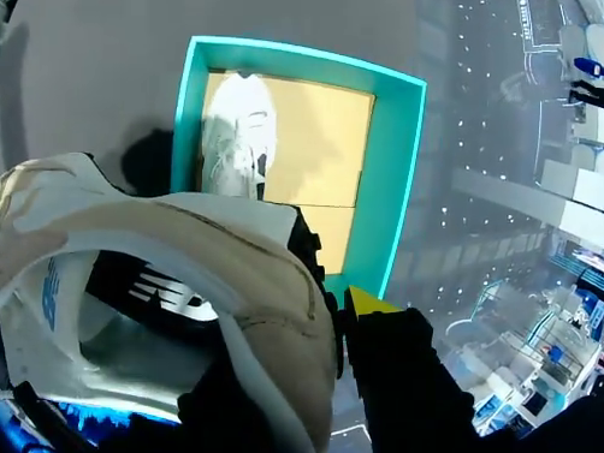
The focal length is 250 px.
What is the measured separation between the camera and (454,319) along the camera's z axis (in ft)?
2.487

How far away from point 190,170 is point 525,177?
0.959m

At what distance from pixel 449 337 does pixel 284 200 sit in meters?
0.852

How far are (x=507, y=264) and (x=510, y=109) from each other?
59.2 cm

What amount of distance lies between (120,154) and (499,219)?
3.199 feet

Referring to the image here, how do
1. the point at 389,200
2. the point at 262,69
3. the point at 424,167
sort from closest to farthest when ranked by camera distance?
the point at 262,69
the point at 389,200
the point at 424,167

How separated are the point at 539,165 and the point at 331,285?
90.0 cm

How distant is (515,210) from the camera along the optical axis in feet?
2.127

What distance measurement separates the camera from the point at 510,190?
603 mm

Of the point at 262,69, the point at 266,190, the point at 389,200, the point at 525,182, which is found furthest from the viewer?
the point at 525,182

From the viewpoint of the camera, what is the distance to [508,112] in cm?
49.5

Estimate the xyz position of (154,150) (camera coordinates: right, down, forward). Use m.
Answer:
(-0.240, -0.113, 0.348)

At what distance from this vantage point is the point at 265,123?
1.019 feet

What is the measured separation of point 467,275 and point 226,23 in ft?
2.924

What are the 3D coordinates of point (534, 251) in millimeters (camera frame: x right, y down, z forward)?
(1082, 164, 828)

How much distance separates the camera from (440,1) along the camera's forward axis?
0.339 meters

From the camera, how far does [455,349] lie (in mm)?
880

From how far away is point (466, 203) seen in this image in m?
0.556

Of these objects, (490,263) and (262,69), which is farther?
(490,263)

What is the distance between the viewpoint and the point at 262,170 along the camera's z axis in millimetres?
326

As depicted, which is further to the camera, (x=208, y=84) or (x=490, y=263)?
(x=490, y=263)

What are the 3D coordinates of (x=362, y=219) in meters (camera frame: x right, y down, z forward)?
(0.105, -0.012, 0.437)

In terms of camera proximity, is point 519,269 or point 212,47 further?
point 519,269
